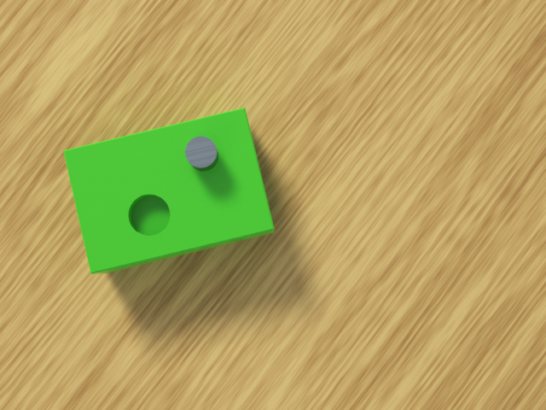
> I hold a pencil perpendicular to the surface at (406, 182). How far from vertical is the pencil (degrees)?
0°
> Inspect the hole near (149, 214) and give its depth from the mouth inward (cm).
0.6 cm
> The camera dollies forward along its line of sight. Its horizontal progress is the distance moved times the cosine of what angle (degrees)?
85°
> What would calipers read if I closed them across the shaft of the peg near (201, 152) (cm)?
1.1 cm
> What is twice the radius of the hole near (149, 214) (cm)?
1.5 cm
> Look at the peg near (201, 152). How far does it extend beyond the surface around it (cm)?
1.0 cm
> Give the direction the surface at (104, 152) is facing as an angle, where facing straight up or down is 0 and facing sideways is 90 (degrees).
0°
